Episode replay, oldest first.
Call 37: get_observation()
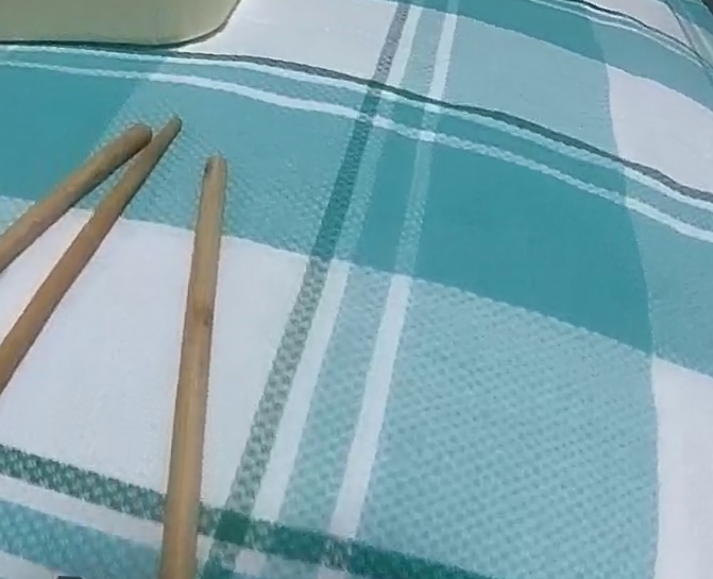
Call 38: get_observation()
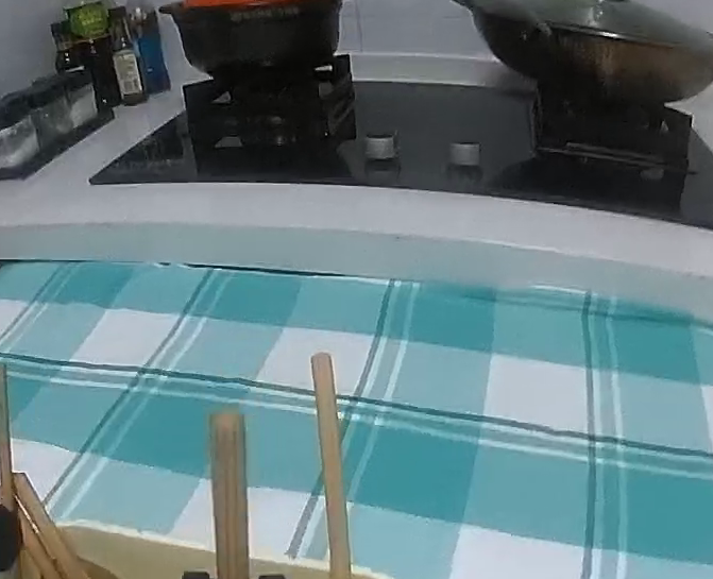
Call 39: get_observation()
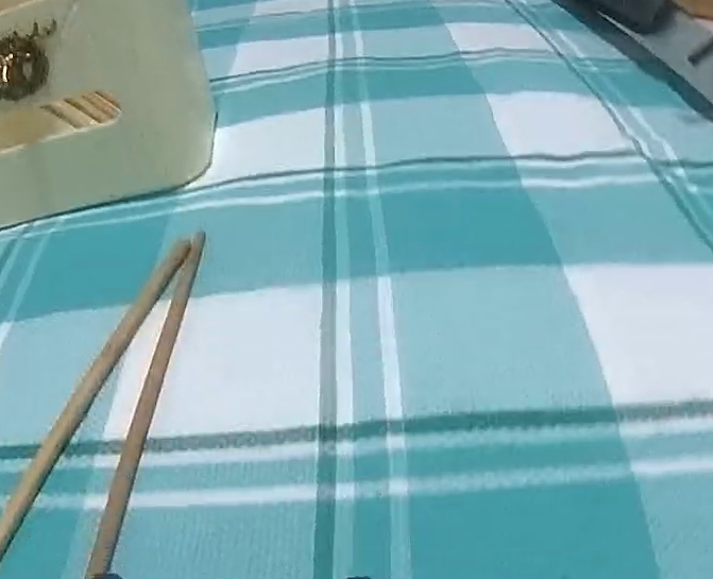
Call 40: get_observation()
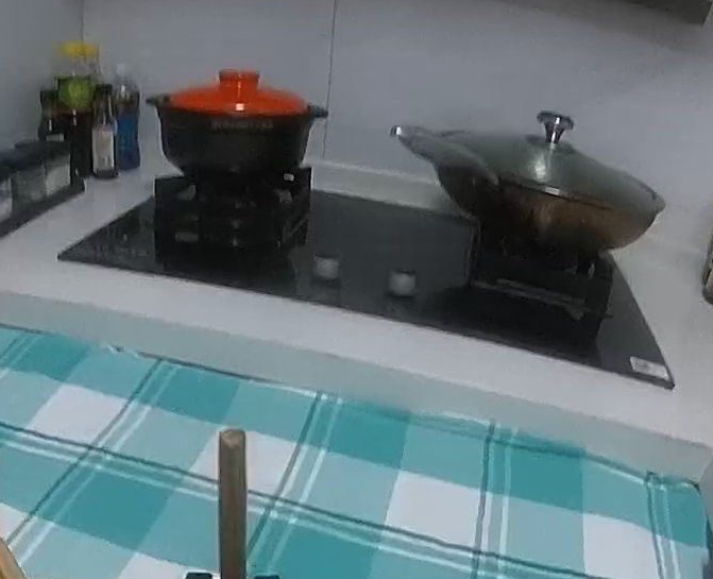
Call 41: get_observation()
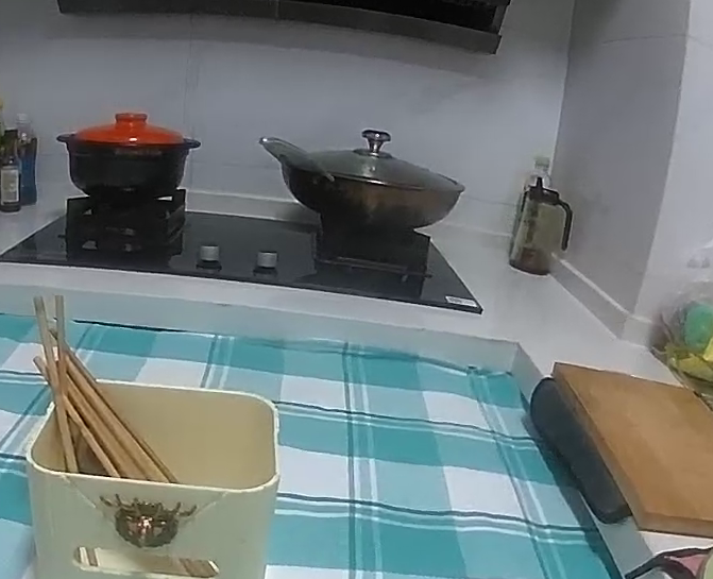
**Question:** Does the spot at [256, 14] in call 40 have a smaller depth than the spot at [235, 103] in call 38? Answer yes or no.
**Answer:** no

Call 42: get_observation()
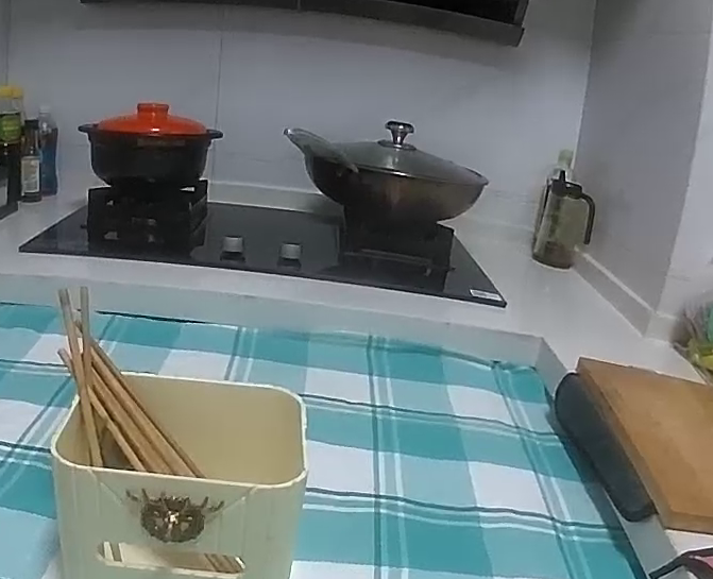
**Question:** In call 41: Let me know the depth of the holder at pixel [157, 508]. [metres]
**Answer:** about 0.355 m

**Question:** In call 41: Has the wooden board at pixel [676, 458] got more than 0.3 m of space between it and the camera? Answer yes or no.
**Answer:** yes

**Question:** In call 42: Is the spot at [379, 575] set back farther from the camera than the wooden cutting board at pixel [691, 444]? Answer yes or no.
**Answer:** no

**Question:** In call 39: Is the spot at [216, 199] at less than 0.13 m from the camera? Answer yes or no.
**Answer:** no

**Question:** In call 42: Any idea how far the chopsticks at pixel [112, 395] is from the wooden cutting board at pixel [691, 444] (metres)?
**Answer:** about 0.562 m

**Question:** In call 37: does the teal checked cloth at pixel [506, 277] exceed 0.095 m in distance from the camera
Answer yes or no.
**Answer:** yes

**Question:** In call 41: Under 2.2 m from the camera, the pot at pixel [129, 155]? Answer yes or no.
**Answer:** yes

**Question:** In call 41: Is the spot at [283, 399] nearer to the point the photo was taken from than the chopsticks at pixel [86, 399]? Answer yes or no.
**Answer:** no

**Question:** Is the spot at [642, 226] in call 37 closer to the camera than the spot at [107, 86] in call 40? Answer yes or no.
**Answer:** yes

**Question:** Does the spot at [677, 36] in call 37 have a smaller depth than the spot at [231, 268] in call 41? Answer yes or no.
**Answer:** yes

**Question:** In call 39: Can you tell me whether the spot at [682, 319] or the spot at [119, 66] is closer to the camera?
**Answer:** the spot at [682, 319]

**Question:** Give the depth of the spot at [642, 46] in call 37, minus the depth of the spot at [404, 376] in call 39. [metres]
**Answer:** 0.105 m

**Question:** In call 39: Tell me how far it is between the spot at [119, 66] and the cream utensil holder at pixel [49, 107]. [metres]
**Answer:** about 0.045 m

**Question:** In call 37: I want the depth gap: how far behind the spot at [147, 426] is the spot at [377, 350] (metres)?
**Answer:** about 0.024 m

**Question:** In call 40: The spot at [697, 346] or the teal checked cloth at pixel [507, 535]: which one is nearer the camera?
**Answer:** the teal checked cloth at pixel [507, 535]

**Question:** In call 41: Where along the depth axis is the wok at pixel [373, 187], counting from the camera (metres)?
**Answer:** about 1.004 m

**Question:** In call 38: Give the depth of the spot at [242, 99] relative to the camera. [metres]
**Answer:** about 0.804 m

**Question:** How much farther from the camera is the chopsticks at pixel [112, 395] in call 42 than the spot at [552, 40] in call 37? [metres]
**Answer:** 0.144 m

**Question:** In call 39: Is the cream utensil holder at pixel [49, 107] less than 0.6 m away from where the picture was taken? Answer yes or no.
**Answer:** yes

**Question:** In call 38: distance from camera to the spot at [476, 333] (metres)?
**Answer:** about 0.525 m

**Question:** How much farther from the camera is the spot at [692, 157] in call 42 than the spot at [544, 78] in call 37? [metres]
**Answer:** 0.642 m

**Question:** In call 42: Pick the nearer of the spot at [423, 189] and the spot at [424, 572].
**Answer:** the spot at [424, 572]

